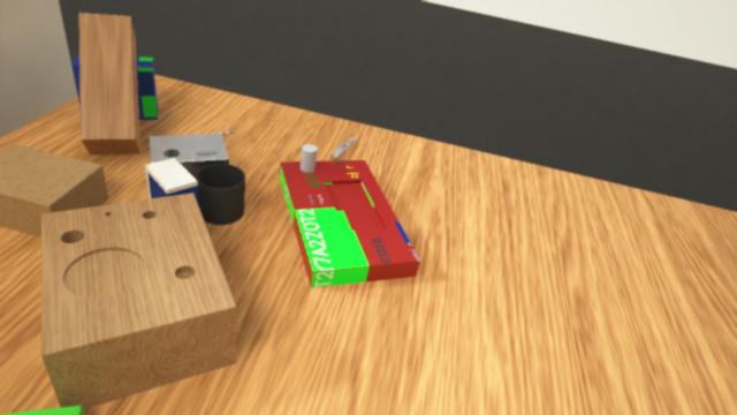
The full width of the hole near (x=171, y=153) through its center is 0.016 m.
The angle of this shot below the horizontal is 35 degrees.
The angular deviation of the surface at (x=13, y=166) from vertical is 90 degrees.
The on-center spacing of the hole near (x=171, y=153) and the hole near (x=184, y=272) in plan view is 0.194 m.
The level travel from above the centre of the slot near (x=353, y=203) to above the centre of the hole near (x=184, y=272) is 0.210 m.
